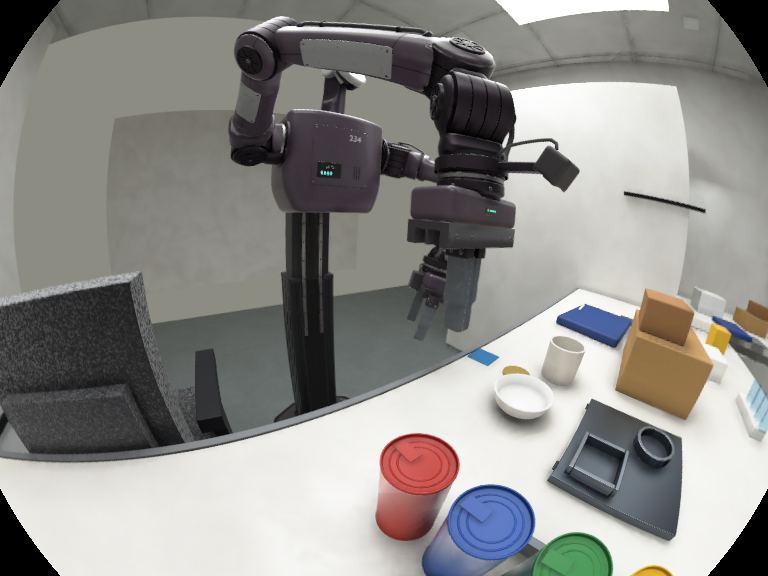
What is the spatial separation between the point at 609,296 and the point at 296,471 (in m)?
1.74

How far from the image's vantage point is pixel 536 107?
1.30m

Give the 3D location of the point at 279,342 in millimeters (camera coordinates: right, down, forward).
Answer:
(-949, 495, 2209)

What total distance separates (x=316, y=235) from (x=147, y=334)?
62.6 cm

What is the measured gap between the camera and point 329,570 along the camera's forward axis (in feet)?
0.47

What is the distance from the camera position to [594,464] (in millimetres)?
226

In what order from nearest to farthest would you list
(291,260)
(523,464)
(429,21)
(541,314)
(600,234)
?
(523,464), (291,260), (541,314), (600,234), (429,21)

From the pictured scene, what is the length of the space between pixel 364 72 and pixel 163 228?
452.9 cm

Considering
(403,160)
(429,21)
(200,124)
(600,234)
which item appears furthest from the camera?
(200,124)

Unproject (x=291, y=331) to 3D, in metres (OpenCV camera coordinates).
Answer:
(-0.326, 0.154, 0.874)

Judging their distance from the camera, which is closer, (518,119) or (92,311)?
(92,311)

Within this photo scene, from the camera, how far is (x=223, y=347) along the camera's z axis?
6.526 feet

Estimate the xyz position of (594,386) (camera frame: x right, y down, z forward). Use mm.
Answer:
(476, 223, 426)

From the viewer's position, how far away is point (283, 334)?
2368 millimetres

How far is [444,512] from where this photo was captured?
0.22 metres

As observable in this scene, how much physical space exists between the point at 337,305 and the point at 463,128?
10.322 feet

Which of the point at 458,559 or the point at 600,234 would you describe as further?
the point at 600,234

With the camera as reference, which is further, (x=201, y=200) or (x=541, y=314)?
(x=201, y=200)

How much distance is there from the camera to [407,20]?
1.39 metres

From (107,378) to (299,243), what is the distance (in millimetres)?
666

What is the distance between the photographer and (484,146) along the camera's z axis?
0.20m

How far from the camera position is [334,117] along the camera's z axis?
55.3 centimetres

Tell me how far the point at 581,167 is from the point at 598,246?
0.51m
